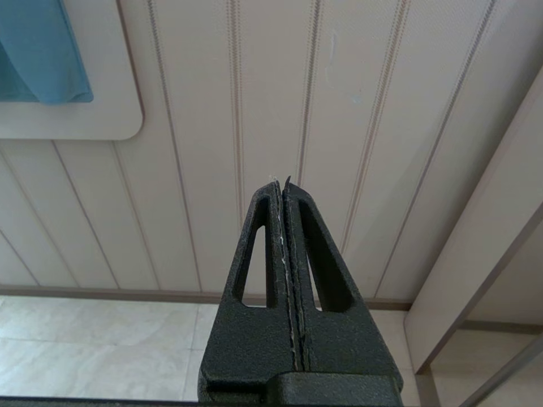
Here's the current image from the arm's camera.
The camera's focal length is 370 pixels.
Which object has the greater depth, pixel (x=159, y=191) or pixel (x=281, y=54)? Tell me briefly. Pixel (x=159, y=191) is further.
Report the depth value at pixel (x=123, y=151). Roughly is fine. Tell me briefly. 28 in from the camera.
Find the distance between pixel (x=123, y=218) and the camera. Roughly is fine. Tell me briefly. It's roughly 33 in from the lens.
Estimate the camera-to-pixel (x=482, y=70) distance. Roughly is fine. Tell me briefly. 24 in.
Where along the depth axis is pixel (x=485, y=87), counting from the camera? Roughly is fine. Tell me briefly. 24 in, roughly.
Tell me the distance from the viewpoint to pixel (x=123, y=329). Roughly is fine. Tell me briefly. Maybe 39 in.
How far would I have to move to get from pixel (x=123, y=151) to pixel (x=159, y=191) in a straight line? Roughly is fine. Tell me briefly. roughly 5 in
